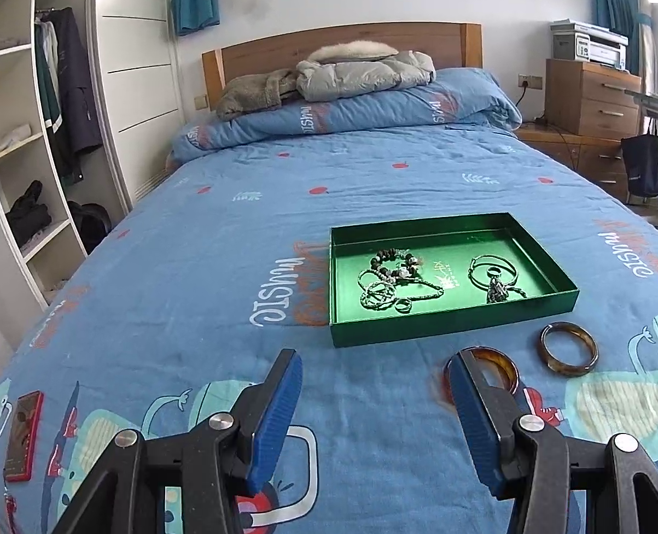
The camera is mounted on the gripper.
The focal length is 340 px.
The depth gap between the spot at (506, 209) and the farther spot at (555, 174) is 154mm.
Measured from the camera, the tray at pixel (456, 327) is 344mm away.
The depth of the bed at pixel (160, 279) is 546mm.
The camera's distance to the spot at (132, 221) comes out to 869mm.
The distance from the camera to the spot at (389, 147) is 1026mm.
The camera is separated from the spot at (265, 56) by 1578mm.
